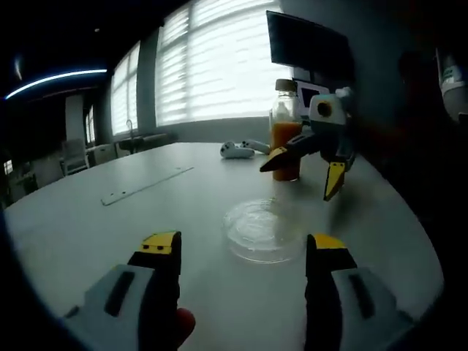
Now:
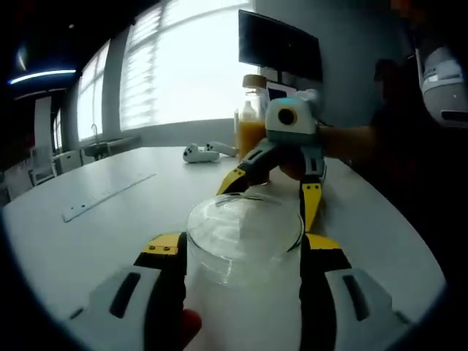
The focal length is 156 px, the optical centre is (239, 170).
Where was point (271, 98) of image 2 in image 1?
[306, 97]
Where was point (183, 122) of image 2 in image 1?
[220, 119]
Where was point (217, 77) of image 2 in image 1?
[251, 76]
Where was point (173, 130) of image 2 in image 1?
[209, 127]
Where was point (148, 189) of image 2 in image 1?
[187, 180]
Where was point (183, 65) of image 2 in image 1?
[216, 64]
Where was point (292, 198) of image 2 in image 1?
[317, 195]
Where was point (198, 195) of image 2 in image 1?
[233, 188]
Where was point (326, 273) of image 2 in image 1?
on the gripper
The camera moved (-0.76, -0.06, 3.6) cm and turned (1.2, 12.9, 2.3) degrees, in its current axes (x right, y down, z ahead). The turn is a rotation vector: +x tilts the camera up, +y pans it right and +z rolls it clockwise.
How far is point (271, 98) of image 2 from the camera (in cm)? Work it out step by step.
Match in image 1: (306, 97)
Lens distortion: too large to triangulate
Depth ≈ 80.7 cm
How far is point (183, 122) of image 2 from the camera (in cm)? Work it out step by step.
Match in image 1: (220, 119)
Lens distortion: small
Corrected for the turn = (220, 119) rotated by (-1.2, -12.9, -2.3) degrees = (181, 121)
Parallax in x = 181 - 183 = -2 px, too small to triangulate
Depth ≈ 130.3 cm
